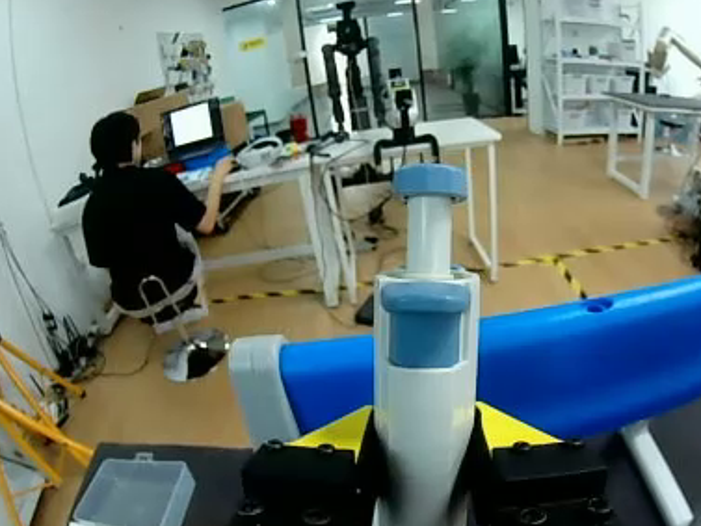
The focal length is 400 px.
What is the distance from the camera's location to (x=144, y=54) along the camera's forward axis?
116.81 inches

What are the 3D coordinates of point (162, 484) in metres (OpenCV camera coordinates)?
(-0.223, 0.244, 0.359)

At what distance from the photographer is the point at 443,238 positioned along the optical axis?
86 mm

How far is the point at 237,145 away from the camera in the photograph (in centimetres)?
316.7

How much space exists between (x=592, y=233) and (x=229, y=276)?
229.6 centimetres

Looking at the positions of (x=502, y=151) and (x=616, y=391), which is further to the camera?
(x=502, y=151)

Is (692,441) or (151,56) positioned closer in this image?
(692,441)

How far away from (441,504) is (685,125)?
490.7 cm

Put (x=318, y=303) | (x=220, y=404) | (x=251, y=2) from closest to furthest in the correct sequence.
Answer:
(x=220, y=404) < (x=318, y=303) < (x=251, y=2)

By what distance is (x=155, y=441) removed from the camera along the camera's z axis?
1394 mm

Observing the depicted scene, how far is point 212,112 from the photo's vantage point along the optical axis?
1.774 metres

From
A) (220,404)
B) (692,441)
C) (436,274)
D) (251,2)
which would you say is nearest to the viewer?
(436,274)

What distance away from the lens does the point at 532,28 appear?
3.634 meters

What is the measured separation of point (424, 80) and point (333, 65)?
2.892m

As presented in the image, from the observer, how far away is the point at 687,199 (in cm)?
198.5

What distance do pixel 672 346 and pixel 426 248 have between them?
5.51 inches

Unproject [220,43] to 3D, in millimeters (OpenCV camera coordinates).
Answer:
(-1904, -2942, 4609)

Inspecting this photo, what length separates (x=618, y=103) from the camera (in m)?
2.364

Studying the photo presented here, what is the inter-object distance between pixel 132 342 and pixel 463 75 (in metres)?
5.129

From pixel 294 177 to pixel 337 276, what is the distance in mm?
622

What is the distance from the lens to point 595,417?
14.3 centimetres

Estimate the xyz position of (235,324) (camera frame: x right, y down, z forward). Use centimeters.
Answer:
(-61.0, 31.6, 199.6)

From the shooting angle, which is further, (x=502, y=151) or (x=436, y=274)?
(x=502, y=151)
